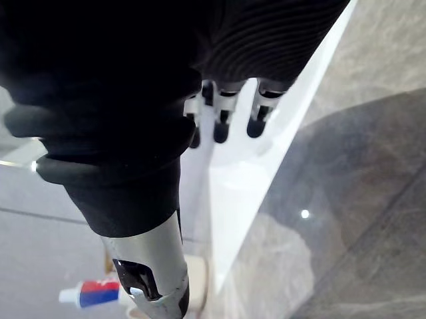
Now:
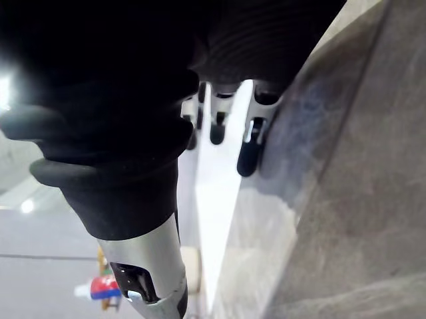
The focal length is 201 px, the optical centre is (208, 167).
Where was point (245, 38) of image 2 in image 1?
on the gripper
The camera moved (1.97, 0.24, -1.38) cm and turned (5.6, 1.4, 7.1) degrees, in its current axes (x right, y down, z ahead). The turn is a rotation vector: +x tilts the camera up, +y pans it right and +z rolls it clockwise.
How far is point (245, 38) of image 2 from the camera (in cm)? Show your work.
Same point in image 1: it moves with the camera, so can't triangulate
Depth ≈ 6.3 cm
